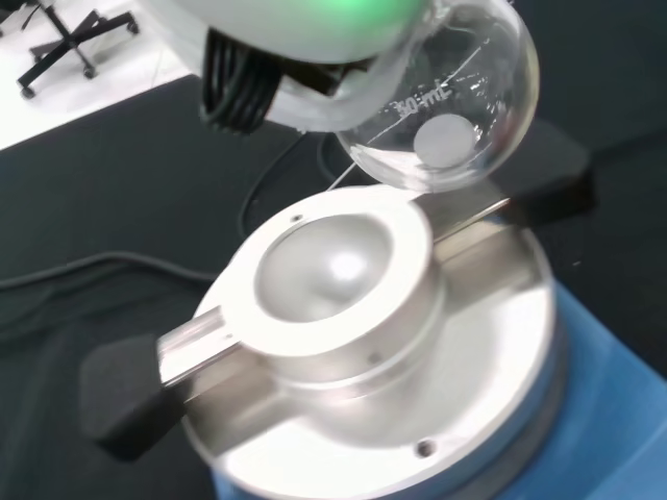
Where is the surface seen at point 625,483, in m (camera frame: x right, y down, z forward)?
(0.088, 0.071, 0.195)

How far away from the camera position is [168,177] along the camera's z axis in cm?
54.9

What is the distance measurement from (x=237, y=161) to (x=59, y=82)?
2.91 m

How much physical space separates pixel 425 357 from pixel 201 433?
0.08 metres

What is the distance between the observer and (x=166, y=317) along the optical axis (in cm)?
42.0

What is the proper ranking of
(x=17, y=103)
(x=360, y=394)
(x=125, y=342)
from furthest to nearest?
(x=17, y=103) > (x=125, y=342) > (x=360, y=394)

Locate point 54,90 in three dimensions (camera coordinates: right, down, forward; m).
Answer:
(-1.322, -0.757, 3.017)

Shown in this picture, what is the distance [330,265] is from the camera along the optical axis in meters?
0.23

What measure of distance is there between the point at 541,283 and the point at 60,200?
0.49 m

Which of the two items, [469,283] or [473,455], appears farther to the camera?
[469,283]

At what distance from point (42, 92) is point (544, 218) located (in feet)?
10.76

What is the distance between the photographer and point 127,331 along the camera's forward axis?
1.390ft

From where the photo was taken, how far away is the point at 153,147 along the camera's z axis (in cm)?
59.8

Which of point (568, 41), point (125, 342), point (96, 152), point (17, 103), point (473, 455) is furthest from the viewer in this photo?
point (17, 103)

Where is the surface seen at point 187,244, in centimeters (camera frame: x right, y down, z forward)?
(-11.0, -0.5, 47.1)

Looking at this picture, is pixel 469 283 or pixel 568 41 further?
pixel 568 41

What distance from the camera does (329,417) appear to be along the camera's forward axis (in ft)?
0.69

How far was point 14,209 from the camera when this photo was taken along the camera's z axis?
0.61 metres

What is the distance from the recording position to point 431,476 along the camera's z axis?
7.27 inches

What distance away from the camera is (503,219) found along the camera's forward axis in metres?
0.22

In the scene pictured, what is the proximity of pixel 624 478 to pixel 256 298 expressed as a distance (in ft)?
0.43

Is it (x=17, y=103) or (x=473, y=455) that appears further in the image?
(x=17, y=103)

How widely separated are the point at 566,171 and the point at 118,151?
0.50m
